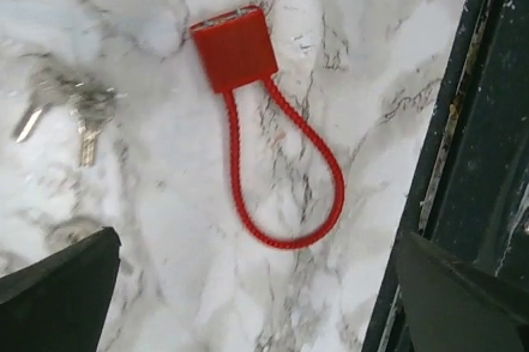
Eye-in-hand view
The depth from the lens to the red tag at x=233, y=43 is twenty-one centimetres.
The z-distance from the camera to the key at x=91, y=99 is twenty-two centimetres.
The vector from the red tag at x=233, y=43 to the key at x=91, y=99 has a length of seven centimetres.
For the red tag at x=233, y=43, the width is three centimetres.
